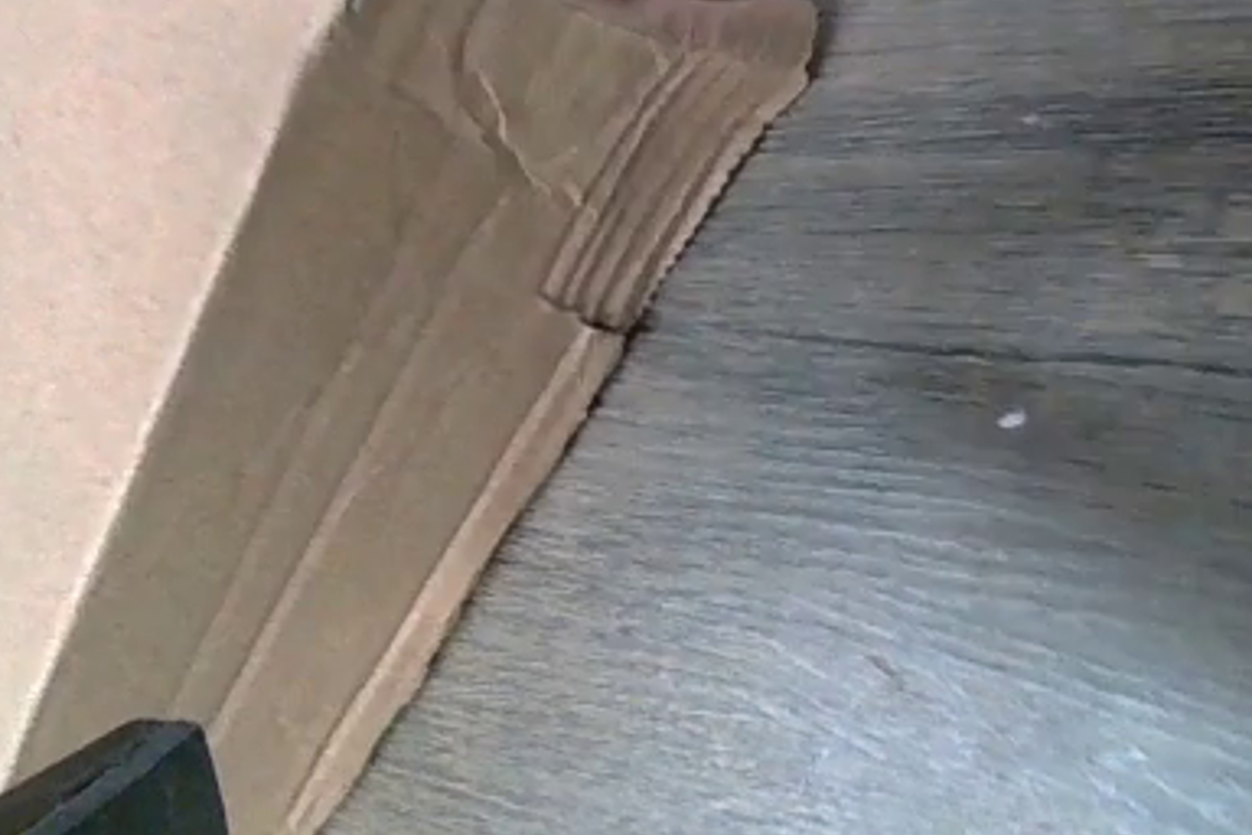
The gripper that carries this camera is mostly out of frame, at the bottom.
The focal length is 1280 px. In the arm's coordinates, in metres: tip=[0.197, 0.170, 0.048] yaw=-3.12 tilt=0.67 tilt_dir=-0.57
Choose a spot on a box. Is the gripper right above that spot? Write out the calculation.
Box: pixel (229, 141)
Spot straight below the gripper: (958, 660)
Error right in the image: about -0.039 m
Error up in the image: about 0.050 m
Image right, in the arm's axes = (cos(yaw), sin(yaw)) = (cos(-3.12), sin(-3.12)) = (-1.000, -0.022)
Image up, in the arm's axes = (-sin(yaw), cos(yaw)) = (0.022, -1.000)
Move = error right * image right + error up * image up = -0.039 * (-1.000, -0.022) + 0.050 * (0.022, -1.000) = (0.040, -0.049) m
Goal = tip + move = (0.197, 0.170) + (0.040, -0.049) = (0.237, 0.121) m
Length of the move = sqrt(0.040^2 + (-0.049)^2) = 0.063 m
Lined up (within 0.02 m)? 0.063 >= 0.02, so no
